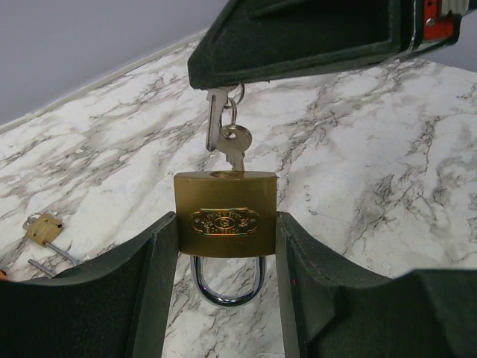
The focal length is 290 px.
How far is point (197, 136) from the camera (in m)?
0.411
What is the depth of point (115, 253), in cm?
9.2
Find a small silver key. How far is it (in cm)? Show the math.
Location: (235, 137)
Edges: (229, 162), (239, 125)
Apparent size = √((239 - 229)² + (162 - 125)²) = 38 px
Physical size ≈ 2.0 cm
Distance from the camera = focal length × physical size / apparent size = 290 × 2.0 / 38 = 15.3 cm
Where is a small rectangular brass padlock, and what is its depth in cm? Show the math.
Location: (226, 209)
Edges: (177, 214), (276, 214)
Apparent size = 276 - 177 = 99 px
Physical size ≈ 4.6 cm
Distance from the camera = focal length × physical size / apparent size = 290 × 4.6 / 99 = 13.5 cm
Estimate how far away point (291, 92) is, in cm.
46.9
